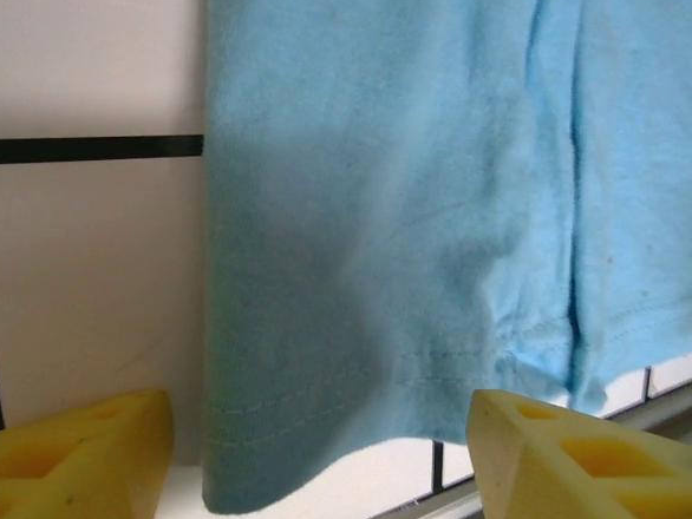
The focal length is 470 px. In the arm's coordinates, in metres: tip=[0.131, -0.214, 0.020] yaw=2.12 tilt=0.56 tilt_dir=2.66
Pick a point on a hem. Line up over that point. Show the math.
Hem: pixel (291, 413)
Going straight down, the gripper lands at: (311, 403)
Offset right in the image ≈ -0.005 m
Offset up in the image ≈ 0.000 m
Image right, in the arm's axes = (cos(yaw), sin(yaw)) = (cos(2.12), sin(2.12)) = (-0.522, 0.853)
Image up, in the arm's axes = (-sin(yaw), cos(yaw)) = (-0.853, -0.522)
Move = offset right * image right + offset up * image up = -0.005 * (-0.522, 0.853) + 0.000 * (-0.853, -0.522) = (0.003, -0.004) m
Target = tip + move = (0.131, -0.214) + (0.003, -0.004) = (0.134, -0.218) m
Length of the move = sqrt(0.003^2 + (-0.004)^2) = 0.005 m
Lined up before the move (within 0.02 m)? 0.005 < 0.02, so yes
